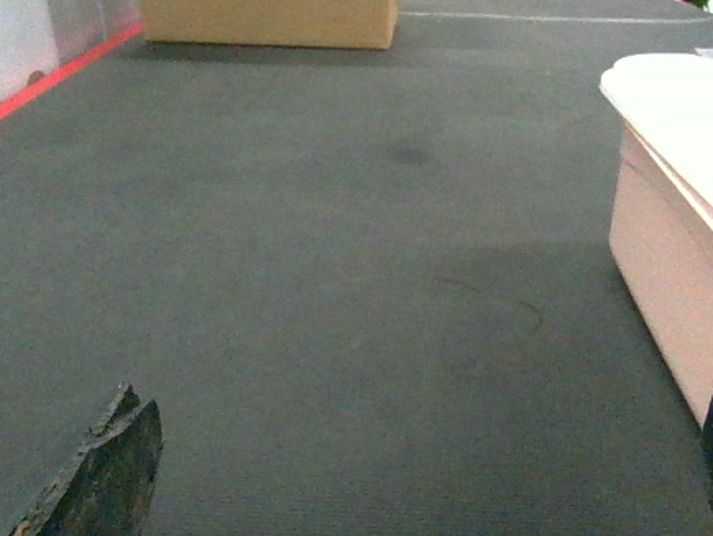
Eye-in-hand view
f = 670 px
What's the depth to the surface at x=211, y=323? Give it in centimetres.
48.7 cm
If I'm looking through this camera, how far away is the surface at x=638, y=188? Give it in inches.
18.3 in
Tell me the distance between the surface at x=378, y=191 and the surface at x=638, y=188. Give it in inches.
11.2 in
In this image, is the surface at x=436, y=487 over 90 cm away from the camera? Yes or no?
no
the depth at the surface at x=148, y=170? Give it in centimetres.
73.5 cm
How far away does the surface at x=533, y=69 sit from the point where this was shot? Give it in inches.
43.4 in
